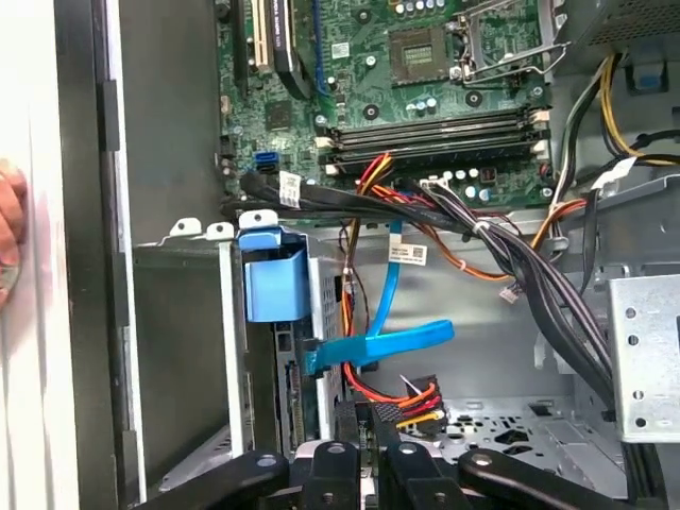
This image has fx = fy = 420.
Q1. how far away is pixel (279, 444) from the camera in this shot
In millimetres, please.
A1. 183 mm

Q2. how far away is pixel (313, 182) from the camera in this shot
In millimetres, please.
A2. 316 mm

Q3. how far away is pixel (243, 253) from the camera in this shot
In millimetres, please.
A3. 186 mm

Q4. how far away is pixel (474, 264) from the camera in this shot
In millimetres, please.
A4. 312 mm

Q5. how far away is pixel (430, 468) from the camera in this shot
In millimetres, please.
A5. 105 mm

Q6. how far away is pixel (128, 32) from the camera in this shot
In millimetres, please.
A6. 199 mm

